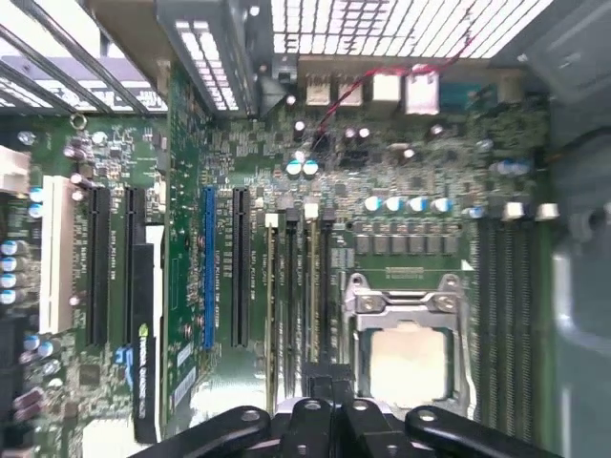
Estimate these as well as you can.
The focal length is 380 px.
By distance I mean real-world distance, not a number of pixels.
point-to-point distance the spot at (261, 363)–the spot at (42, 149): 7.0 inches
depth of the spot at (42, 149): 8.6 inches
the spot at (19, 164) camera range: 8.2 inches
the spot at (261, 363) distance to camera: 8.6 inches
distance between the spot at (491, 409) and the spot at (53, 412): 10.0 inches
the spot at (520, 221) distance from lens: 8.7 inches
